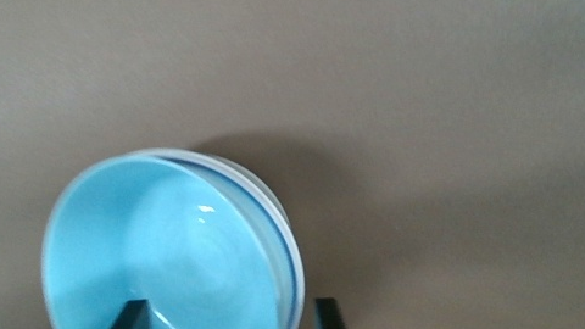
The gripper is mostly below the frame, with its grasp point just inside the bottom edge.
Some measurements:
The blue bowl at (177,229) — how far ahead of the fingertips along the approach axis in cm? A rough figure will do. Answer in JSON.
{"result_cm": 7}
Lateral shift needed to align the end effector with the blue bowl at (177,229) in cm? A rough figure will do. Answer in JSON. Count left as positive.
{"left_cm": 3}
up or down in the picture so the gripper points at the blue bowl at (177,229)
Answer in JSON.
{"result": "up"}
